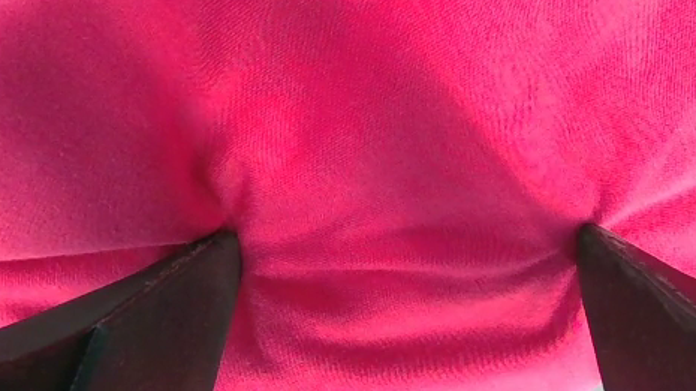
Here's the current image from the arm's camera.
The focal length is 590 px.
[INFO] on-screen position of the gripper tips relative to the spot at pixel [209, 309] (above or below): above
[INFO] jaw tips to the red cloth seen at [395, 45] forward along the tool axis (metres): 0.011
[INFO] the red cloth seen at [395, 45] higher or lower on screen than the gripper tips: higher
